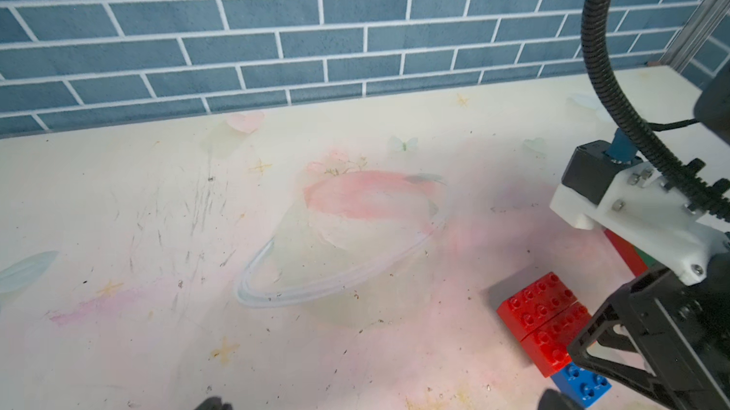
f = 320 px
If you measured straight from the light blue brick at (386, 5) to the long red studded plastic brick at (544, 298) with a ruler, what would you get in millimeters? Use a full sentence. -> The actual distance between the light blue brick at (386, 5) and the long red studded plastic brick at (544, 298) is close to 396 mm.
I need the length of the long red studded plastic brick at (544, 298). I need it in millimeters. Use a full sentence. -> Tip to tip, the long red studded plastic brick at (544, 298) measures about 65 mm.
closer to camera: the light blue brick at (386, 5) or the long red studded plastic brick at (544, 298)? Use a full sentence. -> The light blue brick at (386, 5) and the long red studded plastic brick at (544, 298) differ in depth, and the closer of them is the long red studded plastic brick.
